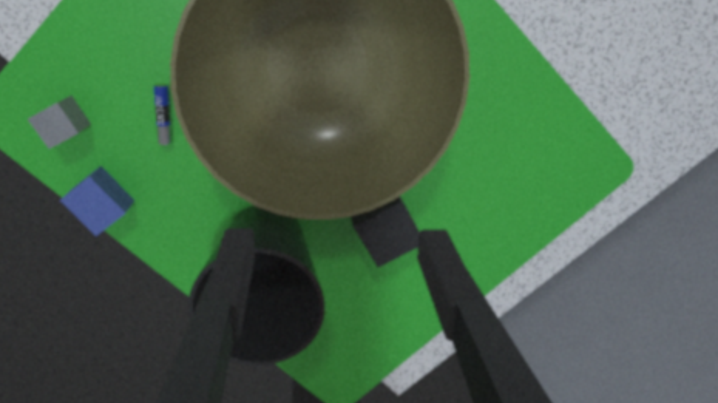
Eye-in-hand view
the cube near column 386, row 232 less than 600 mm from the end effector fingertips
Yes or no?
Yes.
Find the left/right offset of the cup relative to the tips of the gripper. Give it in mm. Use a full sentence.
The left/right displacement of the cup relative to the tool tip is 35 mm left.
Say whether the block near column 59, row 122 is less than 200 mm from the pincer tips. Yes or no?
No.
Give the along-axis distance from the fingertip plane to the cup. Give it in mm. Use a full sentence.
Looking down the gripper's axis, the fingertips are behind the cup by 227 mm.
How far must the arm move sideways so the gripper is aligned with the battery in mm? Use a full sentence.
To line the gripper up with the battery, it needs to move 114 mm left.
to get to the spot at pixel column 434, row 355, which way does the gripper go and how far on each axis
Give it in mm. Use a full sentence.
The end effector reaches the spot at pixel column 434, row 355 with its fingertips after moving 104 mm right, 264 mm down and 257 mm forward.
